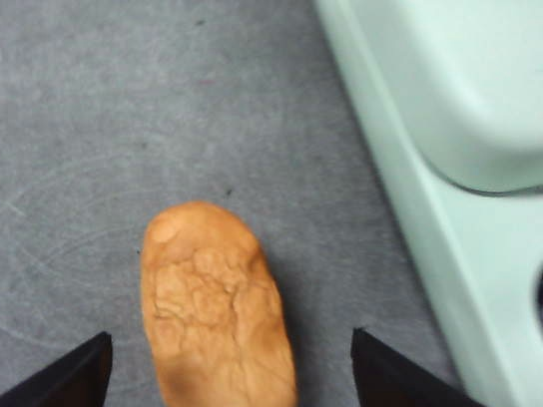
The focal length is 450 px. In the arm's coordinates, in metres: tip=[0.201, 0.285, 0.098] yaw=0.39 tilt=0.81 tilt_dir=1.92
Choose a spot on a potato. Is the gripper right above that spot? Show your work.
Potato: pixel (216, 323)
Going straight down, the gripper lands at: (230, 362)
Error right in the picture ~ -0.005 m
Error up in the picture ~ 0.013 m
Picture right, in the arm's axes = (cos(yaw), sin(yaw)) = (cos(0.39), sin(0.39)) = (0.925, 0.380)
Picture up, in the arm's axes = (-sin(yaw), cos(yaw)) = (-0.380, 0.925)
Move = error right * picture right + error up * picture up = -0.005 * (0.925, 0.380) + 0.013 * (-0.380, 0.925) = (-0.010, 0.010) m
New position = tip + move = (0.201, 0.285) + (-0.010, 0.010) = (0.191, 0.295) m
Distance to move = sqrt((-0.010)**2 + 0.010**2) = 0.014 m
Lined up (within 0.02 m)? 0.014 < 0.02, so yes
